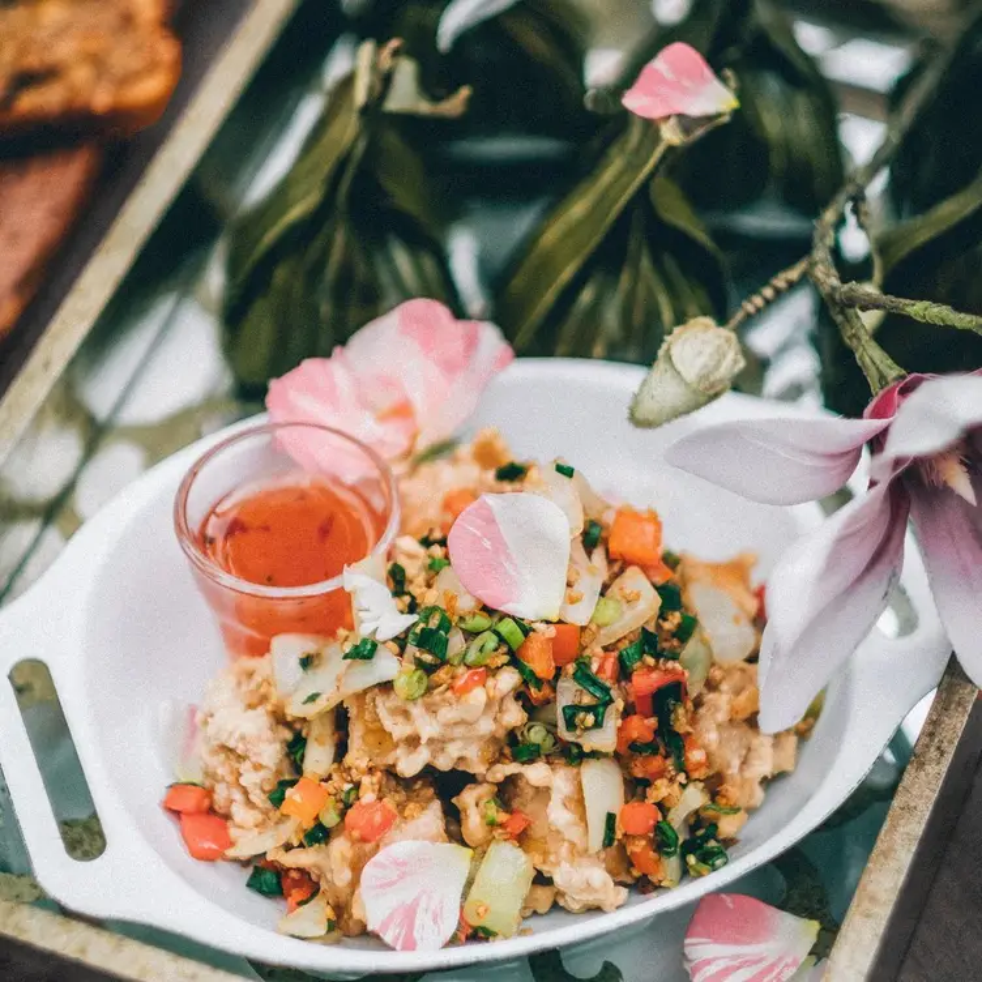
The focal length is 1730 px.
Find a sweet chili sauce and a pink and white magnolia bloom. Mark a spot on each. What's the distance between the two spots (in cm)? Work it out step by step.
Sweet chili sauce: at (286, 556), depth ≈ 43.1 cm
Pink and white magnolia bloom: at (392, 383), depth ≈ 45.0 cm
Gap across the image ≈ 5.1 cm
Depth gap = 45.0 - 43.1 = 1.9 cm
Straight-line distance = √(gap across the image² + depth gap²) = √(5.1² + 1.9²) = 5.4 cm
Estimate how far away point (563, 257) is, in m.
0.459
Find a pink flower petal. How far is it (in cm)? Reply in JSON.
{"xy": [827, 600], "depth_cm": 33.7}
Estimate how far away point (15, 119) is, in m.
0.545
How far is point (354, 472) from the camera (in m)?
0.438
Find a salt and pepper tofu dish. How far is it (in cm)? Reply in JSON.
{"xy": [492, 717], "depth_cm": 37.7}
